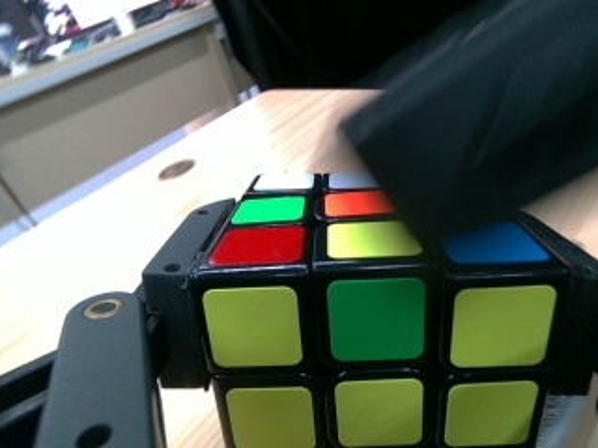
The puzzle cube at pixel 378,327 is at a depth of 7.1 centimeters.
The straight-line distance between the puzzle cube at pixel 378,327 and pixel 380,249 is 1.4 centimeters.
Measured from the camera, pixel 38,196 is 142.4 centimeters away.
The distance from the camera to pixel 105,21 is 168.4 centimeters.
